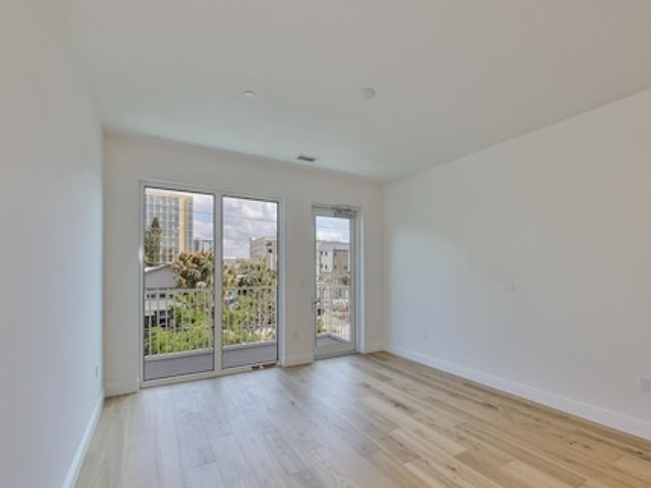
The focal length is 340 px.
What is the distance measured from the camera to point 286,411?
304 cm

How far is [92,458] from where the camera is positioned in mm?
2341

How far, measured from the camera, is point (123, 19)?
75.8 inches

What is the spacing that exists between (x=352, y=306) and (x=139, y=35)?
415 centimetres

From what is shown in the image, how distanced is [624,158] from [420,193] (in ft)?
7.51

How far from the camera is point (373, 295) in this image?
519 cm

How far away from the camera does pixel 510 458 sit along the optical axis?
2.23 m

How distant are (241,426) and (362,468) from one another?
3.66 ft

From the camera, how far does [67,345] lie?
6.64ft

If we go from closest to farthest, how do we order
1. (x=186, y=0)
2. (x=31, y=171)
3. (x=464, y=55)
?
(x=31, y=171)
(x=186, y=0)
(x=464, y=55)

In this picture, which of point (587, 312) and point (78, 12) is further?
point (587, 312)

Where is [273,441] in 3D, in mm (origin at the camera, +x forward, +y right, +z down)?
(2516, -383, 1483)

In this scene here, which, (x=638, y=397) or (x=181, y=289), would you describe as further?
(x=181, y=289)

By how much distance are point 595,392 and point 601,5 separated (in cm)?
282

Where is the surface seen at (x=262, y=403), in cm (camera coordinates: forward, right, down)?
(322, -59, 153)

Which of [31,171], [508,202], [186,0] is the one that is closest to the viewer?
[31,171]

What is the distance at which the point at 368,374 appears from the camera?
4037 millimetres

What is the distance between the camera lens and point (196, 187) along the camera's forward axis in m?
4.05

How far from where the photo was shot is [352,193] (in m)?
5.11

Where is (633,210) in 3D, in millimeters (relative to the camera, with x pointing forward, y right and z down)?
(2564, 2433, -261)

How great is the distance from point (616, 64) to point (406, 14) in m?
1.56

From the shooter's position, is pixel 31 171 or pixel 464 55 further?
pixel 464 55

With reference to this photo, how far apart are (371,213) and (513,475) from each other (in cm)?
379
